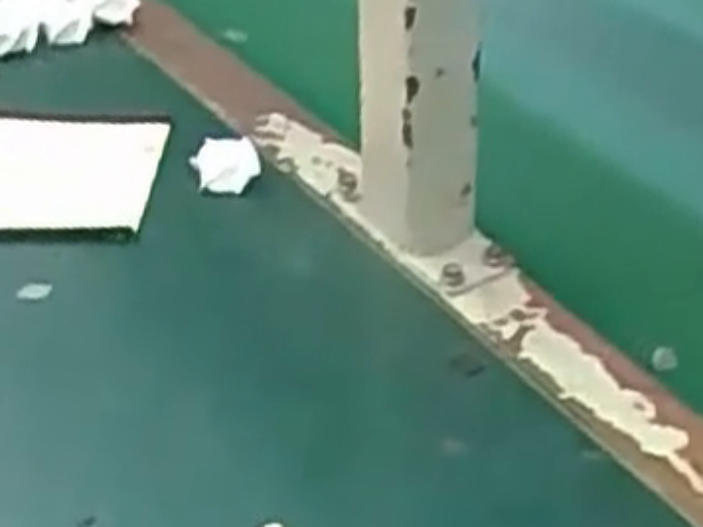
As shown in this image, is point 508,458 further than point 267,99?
No

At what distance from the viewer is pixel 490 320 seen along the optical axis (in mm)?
613

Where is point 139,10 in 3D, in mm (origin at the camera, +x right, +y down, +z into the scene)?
(-139, -165, 905)

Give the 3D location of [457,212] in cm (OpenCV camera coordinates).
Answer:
(4.9, -2.4, 65.5)

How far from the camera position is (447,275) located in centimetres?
63.3

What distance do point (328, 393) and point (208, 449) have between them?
57mm

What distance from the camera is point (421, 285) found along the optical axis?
632mm

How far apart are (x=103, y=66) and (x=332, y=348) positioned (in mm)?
343

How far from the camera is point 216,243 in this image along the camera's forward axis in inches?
26.77

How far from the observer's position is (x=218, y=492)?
1.742 feet

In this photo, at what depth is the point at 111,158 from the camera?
766mm

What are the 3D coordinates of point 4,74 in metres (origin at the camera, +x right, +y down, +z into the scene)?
(-0.218, -0.119, 0.865)

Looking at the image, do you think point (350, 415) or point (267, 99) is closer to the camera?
point (350, 415)

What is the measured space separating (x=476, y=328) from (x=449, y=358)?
0.027m

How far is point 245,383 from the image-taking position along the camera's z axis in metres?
0.590

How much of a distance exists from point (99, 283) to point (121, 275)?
0.012 meters

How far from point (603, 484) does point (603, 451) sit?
15mm

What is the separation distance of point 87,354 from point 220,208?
0.123 metres

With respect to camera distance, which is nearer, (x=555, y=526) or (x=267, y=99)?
(x=555, y=526)

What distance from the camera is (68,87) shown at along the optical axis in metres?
0.835

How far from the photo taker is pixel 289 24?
1153mm
